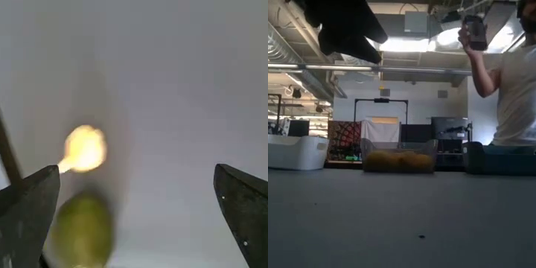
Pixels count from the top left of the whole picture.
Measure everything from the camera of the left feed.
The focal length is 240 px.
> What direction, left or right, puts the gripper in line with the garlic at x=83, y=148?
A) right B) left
B
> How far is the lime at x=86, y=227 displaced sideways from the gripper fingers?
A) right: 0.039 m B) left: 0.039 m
B
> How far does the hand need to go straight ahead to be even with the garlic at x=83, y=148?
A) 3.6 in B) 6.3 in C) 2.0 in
A
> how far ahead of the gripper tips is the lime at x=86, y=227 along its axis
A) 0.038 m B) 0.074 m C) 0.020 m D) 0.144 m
B
